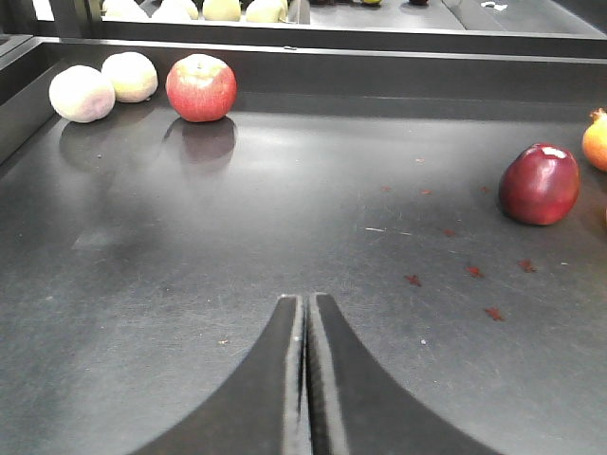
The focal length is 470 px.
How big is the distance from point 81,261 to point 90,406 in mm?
164

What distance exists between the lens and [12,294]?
418 millimetres

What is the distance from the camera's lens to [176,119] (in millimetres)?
709

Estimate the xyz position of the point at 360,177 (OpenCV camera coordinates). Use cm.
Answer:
(7.4, -4.4, 60.0)

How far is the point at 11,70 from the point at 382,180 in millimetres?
556

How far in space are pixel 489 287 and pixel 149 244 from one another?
33.9 centimetres

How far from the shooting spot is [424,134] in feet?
2.311

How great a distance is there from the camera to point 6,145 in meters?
0.621

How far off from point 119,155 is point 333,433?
620 mm

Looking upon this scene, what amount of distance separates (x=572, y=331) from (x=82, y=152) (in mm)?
596

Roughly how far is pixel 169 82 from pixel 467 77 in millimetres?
480

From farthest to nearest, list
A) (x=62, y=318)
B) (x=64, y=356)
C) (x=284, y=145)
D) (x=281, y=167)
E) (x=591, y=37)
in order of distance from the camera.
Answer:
(x=591, y=37), (x=284, y=145), (x=281, y=167), (x=62, y=318), (x=64, y=356)

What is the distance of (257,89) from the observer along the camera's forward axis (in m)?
0.804

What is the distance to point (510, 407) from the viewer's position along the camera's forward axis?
349 millimetres

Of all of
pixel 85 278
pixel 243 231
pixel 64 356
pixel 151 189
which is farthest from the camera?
pixel 151 189

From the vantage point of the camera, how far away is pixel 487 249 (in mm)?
491

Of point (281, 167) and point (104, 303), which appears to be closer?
point (104, 303)

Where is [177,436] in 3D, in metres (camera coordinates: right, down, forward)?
(-0.016, 0.029, 0.061)

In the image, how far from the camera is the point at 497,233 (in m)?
0.514

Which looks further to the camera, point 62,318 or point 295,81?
point 295,81

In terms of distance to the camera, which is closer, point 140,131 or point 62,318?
point 62,318

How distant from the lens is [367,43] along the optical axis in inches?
33.92

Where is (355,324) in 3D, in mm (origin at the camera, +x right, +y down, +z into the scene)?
(45, 98, 405)
